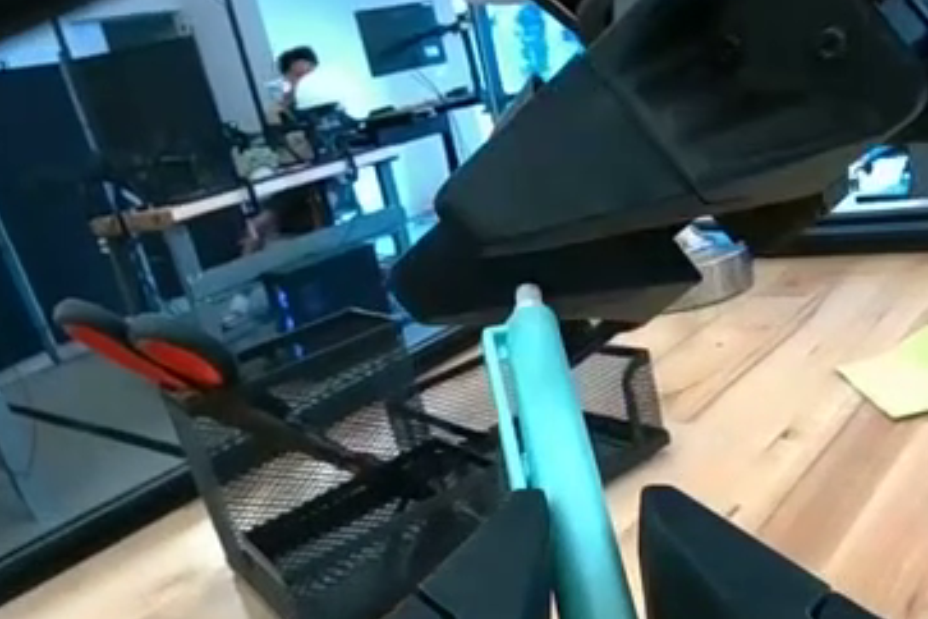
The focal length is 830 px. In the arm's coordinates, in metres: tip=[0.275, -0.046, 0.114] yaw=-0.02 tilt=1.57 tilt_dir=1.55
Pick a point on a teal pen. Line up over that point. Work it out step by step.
Teal pen: at (566, 502)
Where the gripper would land: (600, 530)
Error right in the image ≈ -0.003 m
Error up in the image ≈ -0.001 m
Image right, in the arm's axes = (cos(yaw), sin(yaw)) = (cos(-0.02), sin(-0.02)) = (1.000, -0.020)
Image up, in the arm's axes = (-sin(yaw), cos(yaw)) = (0.020, 1.000)
Move = error right × image right + error up × image up = -0.003 × (1.000, -0.020) + (-0.001) × (0.020, 1.000) = (-0.003, -0.001) m
New position = tip + move = (0.275, -0.046) + (-0.003, -0.001) = (0.272, -0.047) m
Length of the move = √((-0.003)² + (-0.001)²) = 0.003 m
Already lined up (within 0.02 m)? 0.003 < 0.02, so yes
